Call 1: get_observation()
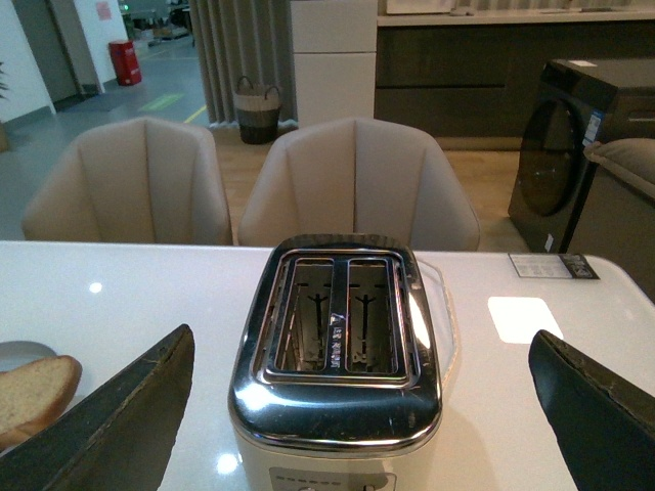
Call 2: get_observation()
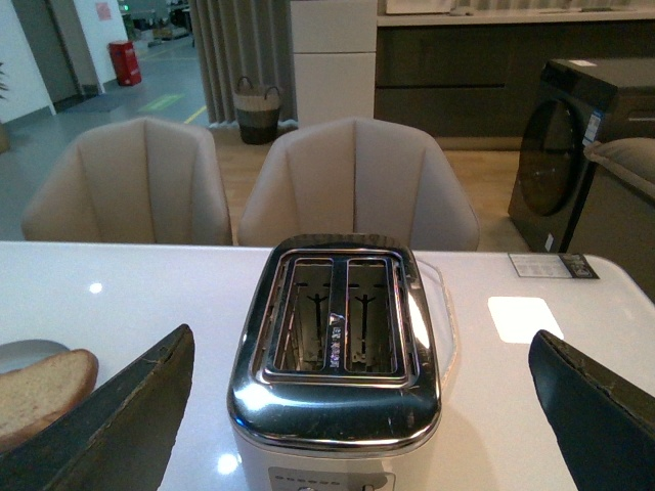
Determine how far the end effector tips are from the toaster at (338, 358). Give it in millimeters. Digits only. 214
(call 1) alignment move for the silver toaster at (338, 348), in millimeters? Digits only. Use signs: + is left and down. [0, 153]
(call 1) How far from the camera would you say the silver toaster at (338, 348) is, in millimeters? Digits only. 314
